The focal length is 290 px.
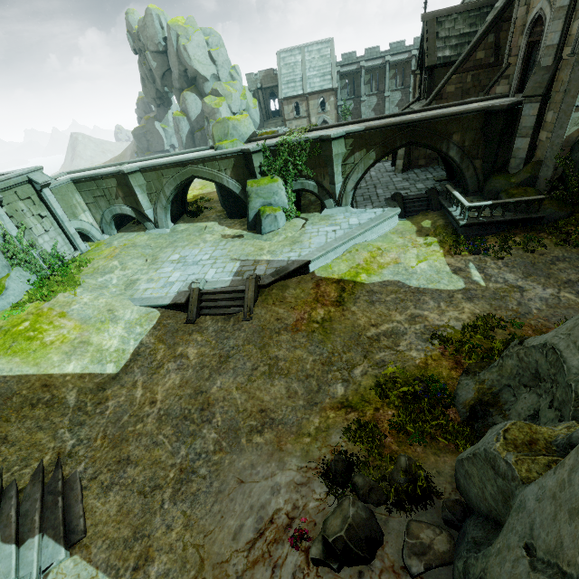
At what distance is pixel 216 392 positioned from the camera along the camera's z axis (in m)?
10.8

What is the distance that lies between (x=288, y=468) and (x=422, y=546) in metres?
3.89

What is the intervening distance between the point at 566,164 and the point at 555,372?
1474 cm

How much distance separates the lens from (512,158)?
17094 millimetres

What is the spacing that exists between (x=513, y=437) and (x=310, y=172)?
18.1m

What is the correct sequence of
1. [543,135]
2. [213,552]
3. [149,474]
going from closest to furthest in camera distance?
[213,552]
[149,474]
[543,135]

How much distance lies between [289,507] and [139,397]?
23.6ft

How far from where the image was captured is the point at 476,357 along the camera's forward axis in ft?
31.9

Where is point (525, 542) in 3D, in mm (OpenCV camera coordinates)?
(2472, 2653, 3037)

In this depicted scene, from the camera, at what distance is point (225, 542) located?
6.87 m

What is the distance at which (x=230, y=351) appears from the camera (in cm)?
1226

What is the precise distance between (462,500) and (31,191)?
26.3 meters

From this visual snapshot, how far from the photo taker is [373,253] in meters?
16.8

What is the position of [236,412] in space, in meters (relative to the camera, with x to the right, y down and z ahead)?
(-1.87, 4.33, 10.23)

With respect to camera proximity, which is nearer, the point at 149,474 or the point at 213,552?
the point at 213,552

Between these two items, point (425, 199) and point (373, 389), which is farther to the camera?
point (425, 199)

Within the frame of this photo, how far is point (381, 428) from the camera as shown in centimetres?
830

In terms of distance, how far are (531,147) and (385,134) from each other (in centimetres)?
815

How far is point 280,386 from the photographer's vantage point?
1099 centimetres

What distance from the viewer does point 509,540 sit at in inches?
129

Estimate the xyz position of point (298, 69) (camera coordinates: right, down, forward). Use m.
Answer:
(1.43, -33.22, 43.66)

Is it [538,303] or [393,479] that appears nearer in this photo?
[393,479]

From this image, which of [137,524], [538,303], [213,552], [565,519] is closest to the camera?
[565,519]
